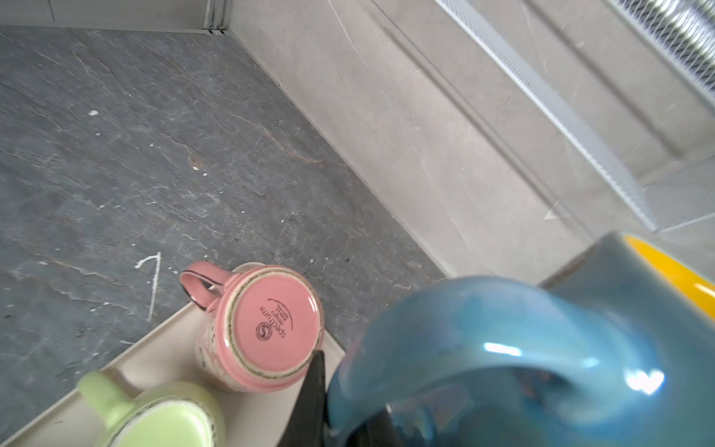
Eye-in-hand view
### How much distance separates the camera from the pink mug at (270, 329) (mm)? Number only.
186

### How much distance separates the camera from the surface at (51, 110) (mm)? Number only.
292

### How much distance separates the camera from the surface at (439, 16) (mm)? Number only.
380

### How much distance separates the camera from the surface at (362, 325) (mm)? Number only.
364

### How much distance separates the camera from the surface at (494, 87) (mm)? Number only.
382

